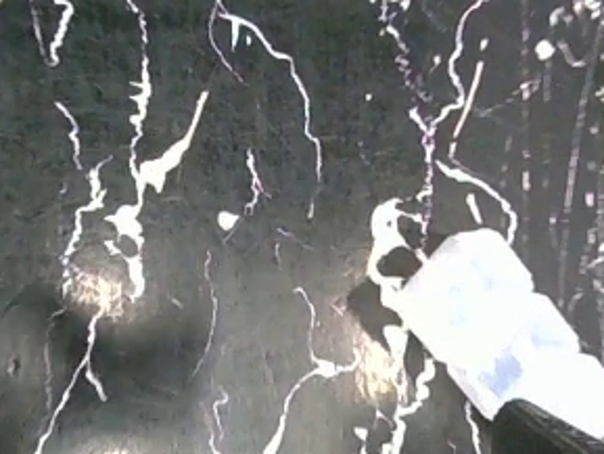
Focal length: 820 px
(1) Depth of the spot at (x=274, y=390) from the viewer (cm)?
Solution: 25.3
(2) How far is the spot at (x=230, y=124) from where the picture was taken (cm)?
Solution: 25.1
(3) Compute the depth of the spot at (x=109, y=252) in camera coordinates. (in cm)
Solution: 23.4
(4) What distance is the spot at (x=481, y=291) from the camera at (cm)?
Solution: 26.1
